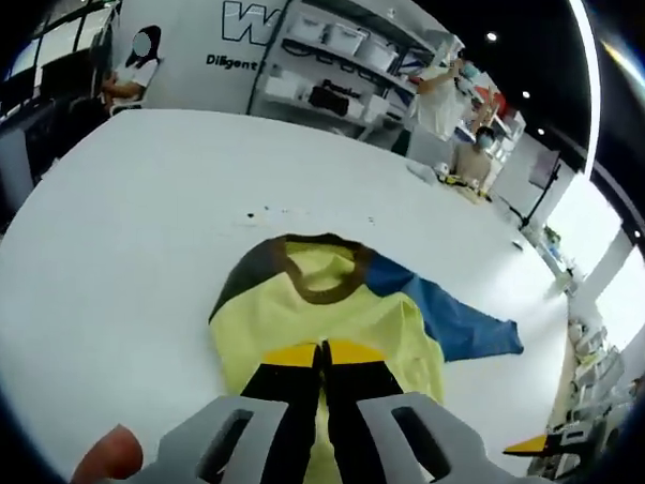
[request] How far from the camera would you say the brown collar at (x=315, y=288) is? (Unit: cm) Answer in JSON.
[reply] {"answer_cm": 26}
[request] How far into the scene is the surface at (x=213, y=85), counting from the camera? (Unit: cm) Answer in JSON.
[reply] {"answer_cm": 166}
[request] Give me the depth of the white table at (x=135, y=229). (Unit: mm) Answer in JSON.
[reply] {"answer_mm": 216}
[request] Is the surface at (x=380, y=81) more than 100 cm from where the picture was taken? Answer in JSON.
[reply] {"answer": true}
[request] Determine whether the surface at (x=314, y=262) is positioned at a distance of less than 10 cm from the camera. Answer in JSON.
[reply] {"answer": false}
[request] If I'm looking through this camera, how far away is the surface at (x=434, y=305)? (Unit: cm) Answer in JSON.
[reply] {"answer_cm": 30}
